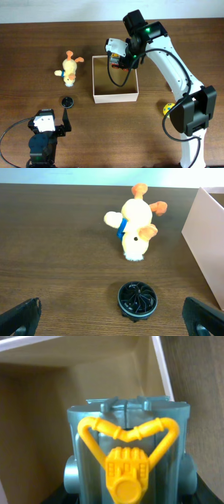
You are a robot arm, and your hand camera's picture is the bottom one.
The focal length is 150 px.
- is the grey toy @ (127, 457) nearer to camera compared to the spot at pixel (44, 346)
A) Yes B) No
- A) Yes
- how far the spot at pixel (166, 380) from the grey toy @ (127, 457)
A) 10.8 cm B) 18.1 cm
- A) 10.8 cm
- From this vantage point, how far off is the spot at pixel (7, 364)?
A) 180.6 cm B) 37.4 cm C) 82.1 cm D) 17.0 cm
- D) 17.0 cm
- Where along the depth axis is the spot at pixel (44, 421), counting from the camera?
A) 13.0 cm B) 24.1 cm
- B) 24.1 cm
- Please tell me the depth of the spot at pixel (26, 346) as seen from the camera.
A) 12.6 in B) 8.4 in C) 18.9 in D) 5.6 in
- D) 5.6 in
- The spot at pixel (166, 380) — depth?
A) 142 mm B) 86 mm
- A) 142 mm
